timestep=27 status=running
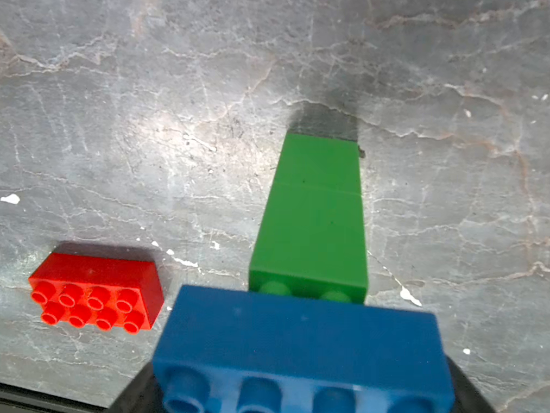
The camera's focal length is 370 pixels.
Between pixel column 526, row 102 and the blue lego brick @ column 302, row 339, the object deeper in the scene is pixel column 526, row 102.
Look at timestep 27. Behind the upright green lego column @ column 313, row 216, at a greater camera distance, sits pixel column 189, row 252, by 3.7 inches.
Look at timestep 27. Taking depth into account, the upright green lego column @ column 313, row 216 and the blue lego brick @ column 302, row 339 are 1.5 inches apart.
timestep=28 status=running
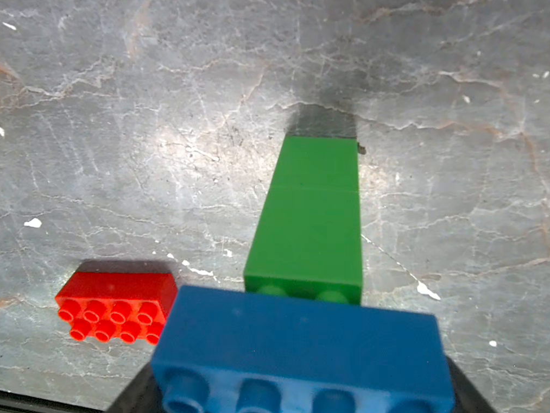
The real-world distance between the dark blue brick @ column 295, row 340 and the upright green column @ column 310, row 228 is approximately 1.4 inches.
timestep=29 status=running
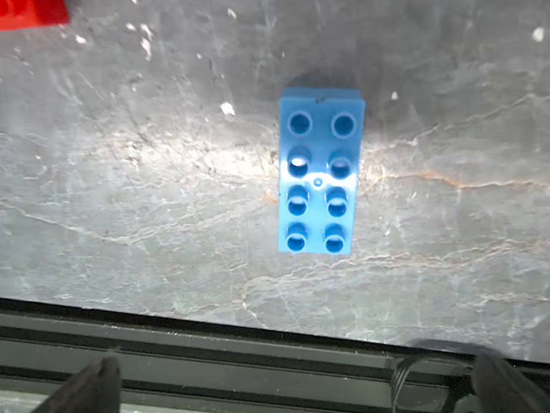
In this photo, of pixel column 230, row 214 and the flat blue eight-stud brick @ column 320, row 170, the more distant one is pixel column 230, row 214.
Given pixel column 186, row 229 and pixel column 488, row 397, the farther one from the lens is pixel column 186, row 229.
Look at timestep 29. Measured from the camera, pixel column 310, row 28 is 5.4 inches away.
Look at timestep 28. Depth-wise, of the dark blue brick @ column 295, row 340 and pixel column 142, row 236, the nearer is the dark blue brick @ column 295, row 340.
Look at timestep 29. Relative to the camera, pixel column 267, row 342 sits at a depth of 8.3 inches.
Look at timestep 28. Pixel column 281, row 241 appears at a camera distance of 4.2 inches.
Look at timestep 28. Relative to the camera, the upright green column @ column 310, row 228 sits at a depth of 4.4 inches.
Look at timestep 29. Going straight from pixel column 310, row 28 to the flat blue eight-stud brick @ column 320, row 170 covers 2.1 inches.
